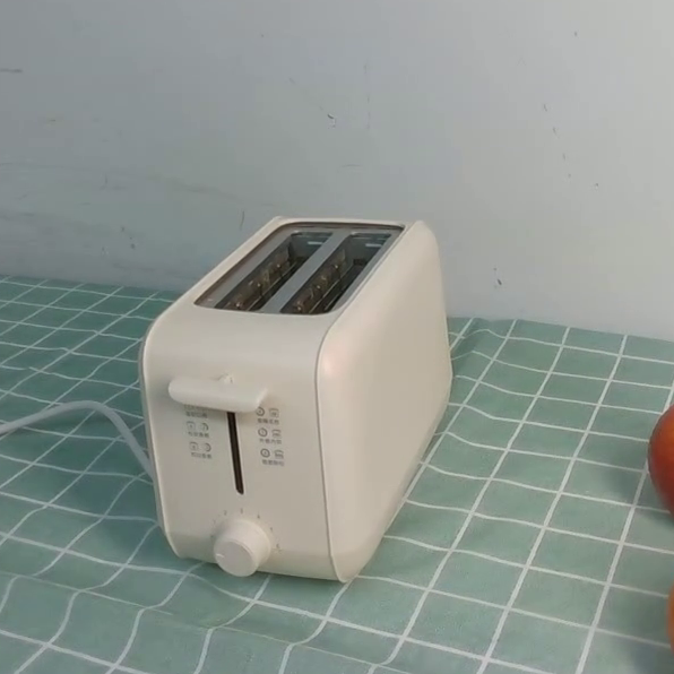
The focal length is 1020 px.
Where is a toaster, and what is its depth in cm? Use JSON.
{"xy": [296, 348], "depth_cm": 55.7}
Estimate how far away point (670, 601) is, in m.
0.542
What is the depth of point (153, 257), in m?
1.096
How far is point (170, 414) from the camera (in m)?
0.587
